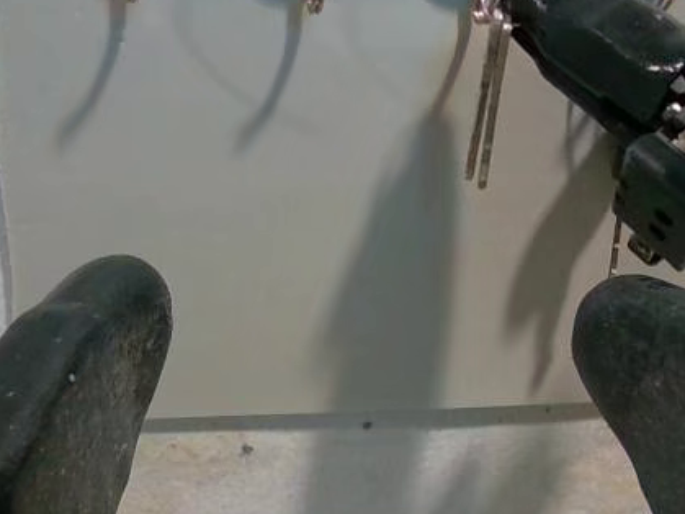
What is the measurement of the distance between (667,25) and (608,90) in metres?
0.022

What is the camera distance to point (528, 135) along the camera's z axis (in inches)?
10.12

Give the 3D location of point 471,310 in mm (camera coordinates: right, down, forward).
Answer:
(54, 22, 275)

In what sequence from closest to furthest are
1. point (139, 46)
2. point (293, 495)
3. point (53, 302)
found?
1. point (53, 302)
2. point (139, 46)
3. point (293, 495)

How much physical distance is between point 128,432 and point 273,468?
0.212 m

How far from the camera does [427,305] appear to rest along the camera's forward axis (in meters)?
0.272

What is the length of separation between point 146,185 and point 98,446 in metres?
0.180

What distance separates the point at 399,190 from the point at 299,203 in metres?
0.039

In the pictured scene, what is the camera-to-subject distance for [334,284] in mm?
264

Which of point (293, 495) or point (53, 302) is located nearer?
point (53, 302)

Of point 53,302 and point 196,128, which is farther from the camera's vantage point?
point 196,128

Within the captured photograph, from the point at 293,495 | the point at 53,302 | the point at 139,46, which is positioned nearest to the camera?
the point at 53,302

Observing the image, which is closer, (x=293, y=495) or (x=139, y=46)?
(x=139, y=46)

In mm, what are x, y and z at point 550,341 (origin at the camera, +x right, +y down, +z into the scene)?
(90, 36, 285)

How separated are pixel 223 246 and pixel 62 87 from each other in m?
0.080

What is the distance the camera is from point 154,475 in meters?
0.280

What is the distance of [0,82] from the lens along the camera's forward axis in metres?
0.226

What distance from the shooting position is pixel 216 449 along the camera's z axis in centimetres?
28.0

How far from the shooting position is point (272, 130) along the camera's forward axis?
0.797 ft

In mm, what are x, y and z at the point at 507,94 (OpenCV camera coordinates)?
(64, -62, 251)

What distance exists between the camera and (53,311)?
0.251 feet

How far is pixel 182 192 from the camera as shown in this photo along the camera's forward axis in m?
0.245

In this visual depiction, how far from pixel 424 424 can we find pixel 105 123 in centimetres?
18.0
